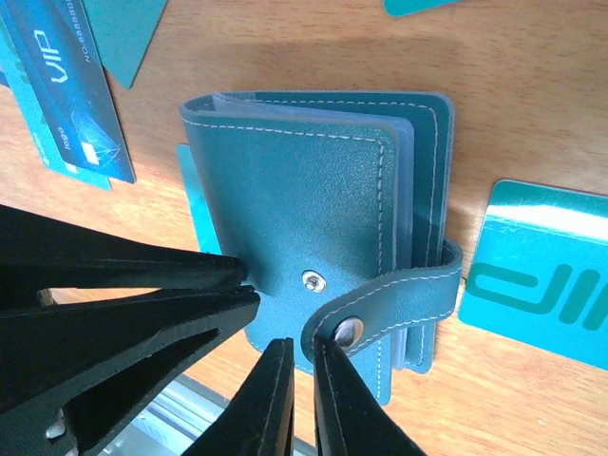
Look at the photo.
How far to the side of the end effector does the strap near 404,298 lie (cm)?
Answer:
right: 2.5
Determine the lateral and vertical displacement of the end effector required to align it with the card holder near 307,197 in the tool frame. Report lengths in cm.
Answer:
right: 0.1, up: 3.5
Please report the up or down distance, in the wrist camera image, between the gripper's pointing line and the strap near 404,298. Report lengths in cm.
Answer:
up: 1.4
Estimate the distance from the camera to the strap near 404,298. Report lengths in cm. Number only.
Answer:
9.4
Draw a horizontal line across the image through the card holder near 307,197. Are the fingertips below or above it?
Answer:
below
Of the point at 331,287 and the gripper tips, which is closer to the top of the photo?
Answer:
the point at 331,287
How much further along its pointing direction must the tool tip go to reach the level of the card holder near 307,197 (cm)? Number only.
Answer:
2.2
